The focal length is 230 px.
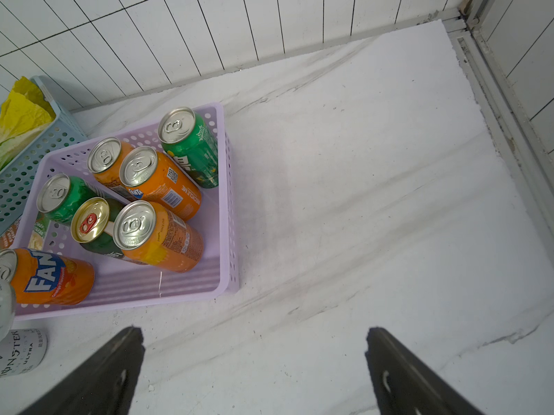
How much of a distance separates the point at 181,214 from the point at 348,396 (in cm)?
29.3

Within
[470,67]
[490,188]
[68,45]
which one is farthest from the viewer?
[68,45]

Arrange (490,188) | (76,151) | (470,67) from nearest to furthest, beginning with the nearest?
(490,188)
(76,151)
(470,67)

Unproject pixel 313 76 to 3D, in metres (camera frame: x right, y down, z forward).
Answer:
(0.064, -0.222, 0.432)

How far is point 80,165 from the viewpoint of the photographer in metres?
0.375

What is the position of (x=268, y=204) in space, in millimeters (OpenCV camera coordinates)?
(-14, -4, 353)

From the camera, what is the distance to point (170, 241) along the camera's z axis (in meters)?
0.259

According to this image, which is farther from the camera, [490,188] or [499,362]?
[490,188]

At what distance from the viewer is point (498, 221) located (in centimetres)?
29.8

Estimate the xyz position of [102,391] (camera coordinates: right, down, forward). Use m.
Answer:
(-0.054, 0.053, 0.067)

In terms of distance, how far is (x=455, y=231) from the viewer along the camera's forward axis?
30.1cm

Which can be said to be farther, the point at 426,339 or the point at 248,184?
the point at 248,184

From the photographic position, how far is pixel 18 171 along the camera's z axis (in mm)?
393

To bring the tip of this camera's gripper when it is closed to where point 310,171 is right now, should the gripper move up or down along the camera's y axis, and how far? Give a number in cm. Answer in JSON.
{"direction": "up", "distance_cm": 10.2}

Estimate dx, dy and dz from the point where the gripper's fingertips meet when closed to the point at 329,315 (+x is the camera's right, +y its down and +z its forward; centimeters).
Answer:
(7.0, 7.1, 19.3)

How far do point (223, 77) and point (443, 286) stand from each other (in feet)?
1.619

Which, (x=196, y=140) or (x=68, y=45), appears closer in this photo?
(x=196, y=140)

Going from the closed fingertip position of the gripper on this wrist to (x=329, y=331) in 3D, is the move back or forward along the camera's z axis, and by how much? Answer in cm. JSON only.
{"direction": "forward", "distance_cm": 18.7}

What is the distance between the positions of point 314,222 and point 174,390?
0.272m

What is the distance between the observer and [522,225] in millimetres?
294

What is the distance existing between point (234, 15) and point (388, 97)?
0.310 m

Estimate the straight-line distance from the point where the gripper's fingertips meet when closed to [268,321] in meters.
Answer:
0.217

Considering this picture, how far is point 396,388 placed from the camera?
0.269 feet

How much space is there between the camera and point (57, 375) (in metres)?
0.311

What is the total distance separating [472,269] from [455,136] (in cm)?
16.9

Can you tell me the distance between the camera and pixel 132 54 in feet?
1.544

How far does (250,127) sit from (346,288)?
0.290 meters
